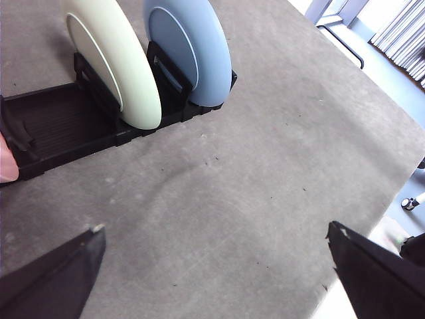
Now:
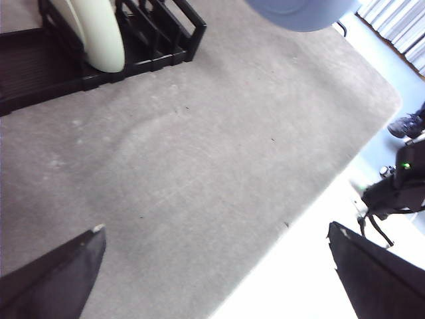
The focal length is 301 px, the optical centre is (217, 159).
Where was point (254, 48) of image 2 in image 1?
[280, 91]
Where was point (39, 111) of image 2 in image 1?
[72, 169]
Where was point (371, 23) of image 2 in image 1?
[385, 51]
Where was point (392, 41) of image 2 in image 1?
[406, 69]
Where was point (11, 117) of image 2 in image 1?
[44, 177]
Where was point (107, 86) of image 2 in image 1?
[139, 140]
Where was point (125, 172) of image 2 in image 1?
[157, 233]
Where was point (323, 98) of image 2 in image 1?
[352, 141]
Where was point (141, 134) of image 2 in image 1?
[173, 190]
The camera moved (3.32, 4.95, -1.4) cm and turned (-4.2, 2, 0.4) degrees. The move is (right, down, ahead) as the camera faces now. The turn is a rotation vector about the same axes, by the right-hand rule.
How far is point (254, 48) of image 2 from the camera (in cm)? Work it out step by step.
Same point in image 1: (280, 91)
Lens distortion: small
With the camera's turn undone = (280, 91) rotated by (4.2, -2, -0.4) degrees = (270, 68)
Shift in y = 68 - 48 = 20 px
Pixels from centre = 68 - 159 = -91 px
Depth = (focal length * move down - pixels from centre * move ahead) / shift = (301 * 4.95 - (-91) * (-1.4)) / 20 = (1489.95 - 127.4) / 20 = 1362.55 / 20 = 68.1 cm
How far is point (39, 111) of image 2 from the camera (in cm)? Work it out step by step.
Same point in image 1: (72, 169)
Lens distortion: small
With the camera's turn undone = (72, 169) rotated by (4.2, -2, -0.4) degrees = (59, 148)
Shift in y = 148 - 111 = 37 px
Pixels from centre = 148 - 159 = -11 px
Depth = (focal length * move down - pixels from centre * move ahead) / shift = (301 * 4.95 - (-11) * (-1.4)) / 37 = (1489.95 - 15.4) / 37 = 1474.55 / 37 = 39.9 cm
